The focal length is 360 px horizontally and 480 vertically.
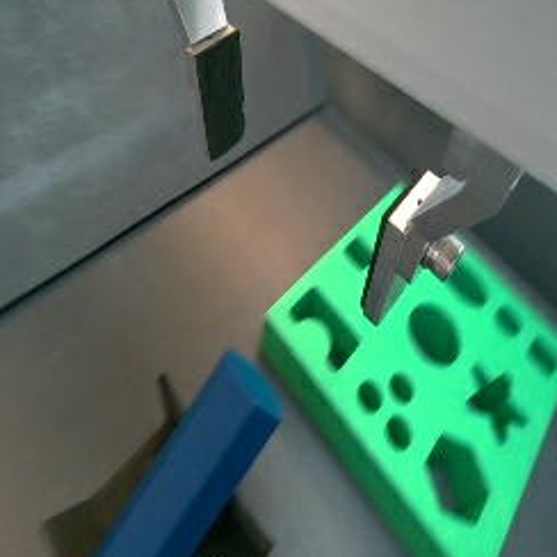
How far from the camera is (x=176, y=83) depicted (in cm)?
43.1

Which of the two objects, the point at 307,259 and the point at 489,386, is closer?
the point at 489,386

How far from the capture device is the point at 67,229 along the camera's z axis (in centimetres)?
36.5

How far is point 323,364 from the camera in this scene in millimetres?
315

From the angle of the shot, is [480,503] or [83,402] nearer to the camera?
[480,503]

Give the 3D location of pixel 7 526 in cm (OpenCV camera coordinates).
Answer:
(-20.6, 14.2, 26.8)

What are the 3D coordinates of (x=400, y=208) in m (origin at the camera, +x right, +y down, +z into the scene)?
(0.038, -0.016, 0.109)

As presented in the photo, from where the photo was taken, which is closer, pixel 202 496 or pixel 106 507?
pixel 202 496

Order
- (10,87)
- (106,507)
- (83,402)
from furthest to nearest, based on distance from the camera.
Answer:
(10,87), (83,402), (106,507)

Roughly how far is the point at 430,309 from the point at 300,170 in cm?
22.9

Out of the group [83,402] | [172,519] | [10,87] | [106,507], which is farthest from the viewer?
[10,87]

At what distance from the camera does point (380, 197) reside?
0.500 meters

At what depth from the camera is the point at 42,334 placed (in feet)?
1.109

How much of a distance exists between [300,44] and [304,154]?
0.137 metres

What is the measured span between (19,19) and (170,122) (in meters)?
0.155

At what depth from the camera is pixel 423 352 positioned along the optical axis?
1.296 feet

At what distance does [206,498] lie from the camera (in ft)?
0.705

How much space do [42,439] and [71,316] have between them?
9.1cm

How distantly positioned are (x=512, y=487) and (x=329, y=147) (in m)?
0.385

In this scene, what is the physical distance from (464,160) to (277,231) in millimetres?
355

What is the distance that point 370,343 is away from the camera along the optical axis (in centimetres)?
33.2

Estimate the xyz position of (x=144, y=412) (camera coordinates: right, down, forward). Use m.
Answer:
(-0.121, 0.091, 0.322)

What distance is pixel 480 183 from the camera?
89 millimetres
